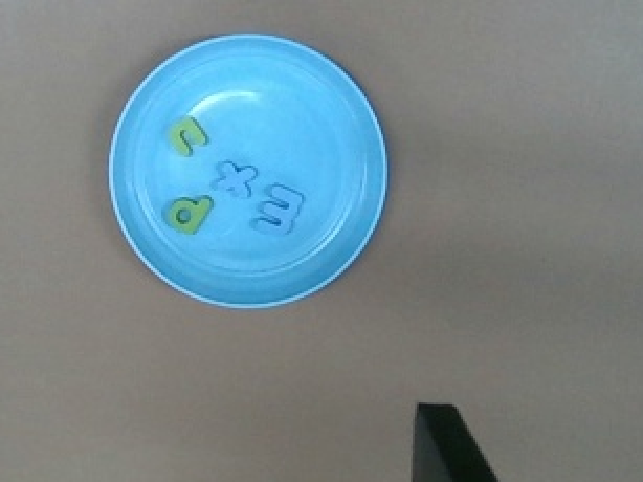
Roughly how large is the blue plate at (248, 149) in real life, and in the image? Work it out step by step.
Actual span ≈ 20.0 cm
Edges: (109, 171), (386, 171)
Span in pixels = 386 - 109 = 277 px
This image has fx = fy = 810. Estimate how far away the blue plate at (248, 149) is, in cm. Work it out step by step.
Depth = focal length * actual span / span in pixels = 810 * 20.0 / 277 = 58.5 cm
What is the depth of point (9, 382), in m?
0.63
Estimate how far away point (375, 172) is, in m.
0.59
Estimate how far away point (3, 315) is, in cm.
62.6
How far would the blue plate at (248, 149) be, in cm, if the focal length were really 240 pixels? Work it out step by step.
Depth = focal length * actual span / span in pixels = 240 * 20.0 / 277 = 17.3 cm
